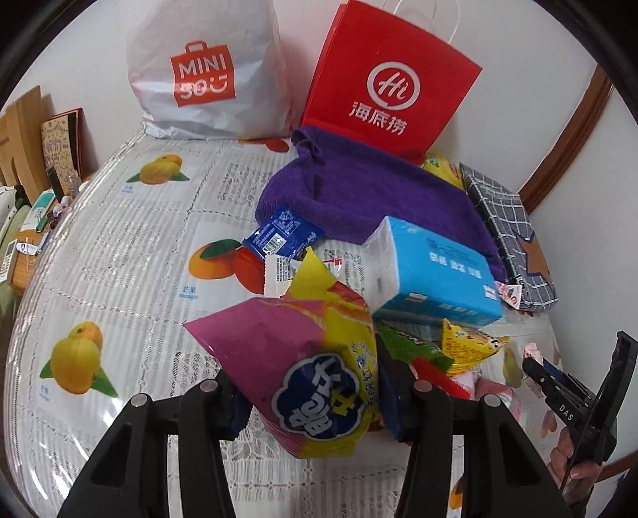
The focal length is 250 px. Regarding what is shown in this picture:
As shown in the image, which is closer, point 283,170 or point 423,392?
point 423,392

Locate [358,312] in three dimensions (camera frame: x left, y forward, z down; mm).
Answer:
(-18, 100, 15)

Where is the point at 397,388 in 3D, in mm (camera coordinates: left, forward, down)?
(-30, 78, 40)

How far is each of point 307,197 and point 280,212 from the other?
0.099ft

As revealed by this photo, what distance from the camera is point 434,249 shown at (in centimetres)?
21.4

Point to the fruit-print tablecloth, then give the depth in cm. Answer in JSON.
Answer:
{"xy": [120, 255], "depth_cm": 17.6}

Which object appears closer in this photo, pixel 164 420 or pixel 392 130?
pixel 164 420

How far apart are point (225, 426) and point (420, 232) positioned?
0.225 metres

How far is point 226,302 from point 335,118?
328 millimetres

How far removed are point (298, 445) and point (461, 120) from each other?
634 millimetres

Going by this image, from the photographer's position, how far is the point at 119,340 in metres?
0.142

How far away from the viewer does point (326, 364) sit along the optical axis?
3.24 inches

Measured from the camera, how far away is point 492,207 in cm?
36.9

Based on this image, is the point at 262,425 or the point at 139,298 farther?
the point at 139,298

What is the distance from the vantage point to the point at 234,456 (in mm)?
127

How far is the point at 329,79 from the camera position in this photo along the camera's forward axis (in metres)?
0.275

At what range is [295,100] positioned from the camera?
37.7 centimetres

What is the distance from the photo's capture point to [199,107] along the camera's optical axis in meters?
0.253
